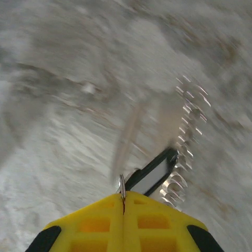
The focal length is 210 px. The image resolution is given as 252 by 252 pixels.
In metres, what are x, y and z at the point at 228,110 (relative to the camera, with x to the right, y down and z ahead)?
(0.104, -0.016, 0.211)

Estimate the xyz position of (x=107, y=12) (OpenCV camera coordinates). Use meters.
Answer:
(-0.031, -0.195, 0.349)

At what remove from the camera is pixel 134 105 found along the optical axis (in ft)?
0.881

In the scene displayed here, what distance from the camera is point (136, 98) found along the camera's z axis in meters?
0.270

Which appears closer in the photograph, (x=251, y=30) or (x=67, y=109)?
(x=251, y=30)

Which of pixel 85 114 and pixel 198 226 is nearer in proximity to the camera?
pixel 198 226

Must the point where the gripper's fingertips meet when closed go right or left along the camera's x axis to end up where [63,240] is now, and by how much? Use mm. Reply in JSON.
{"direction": "left", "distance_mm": 17}

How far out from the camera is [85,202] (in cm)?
26.5

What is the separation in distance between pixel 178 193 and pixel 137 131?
87 millimetres

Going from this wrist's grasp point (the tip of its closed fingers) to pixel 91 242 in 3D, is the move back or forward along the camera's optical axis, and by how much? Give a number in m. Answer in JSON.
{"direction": "back", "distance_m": 0.034}

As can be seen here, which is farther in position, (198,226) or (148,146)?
(148,146)

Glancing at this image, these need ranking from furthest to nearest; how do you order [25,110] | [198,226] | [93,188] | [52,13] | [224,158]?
1. [52,13]
2. [25,110]
3. [93,188]
4. [224,158]
5. [198,226]

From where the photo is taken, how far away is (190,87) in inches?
9.35

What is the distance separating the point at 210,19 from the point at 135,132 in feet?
0.540

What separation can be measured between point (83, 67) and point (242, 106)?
0.244 metres

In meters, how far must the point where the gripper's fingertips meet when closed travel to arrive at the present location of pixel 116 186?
0.161

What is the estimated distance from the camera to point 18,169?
13.85 inches

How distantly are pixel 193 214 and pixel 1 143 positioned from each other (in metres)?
0.374

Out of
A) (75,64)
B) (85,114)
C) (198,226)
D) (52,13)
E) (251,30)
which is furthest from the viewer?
(52,13)

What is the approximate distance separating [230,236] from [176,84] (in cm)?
16.4

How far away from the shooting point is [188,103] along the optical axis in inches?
9.20

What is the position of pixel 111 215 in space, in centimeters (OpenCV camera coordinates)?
(-0.5, 3.1, 7.1)

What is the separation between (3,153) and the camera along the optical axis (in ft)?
1.270

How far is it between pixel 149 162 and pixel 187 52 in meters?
0.141

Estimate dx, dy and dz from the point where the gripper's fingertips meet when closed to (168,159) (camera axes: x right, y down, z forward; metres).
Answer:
(0.046, 0.001, 0.126)

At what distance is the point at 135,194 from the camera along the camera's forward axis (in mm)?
87

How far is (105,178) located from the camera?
0.260 m
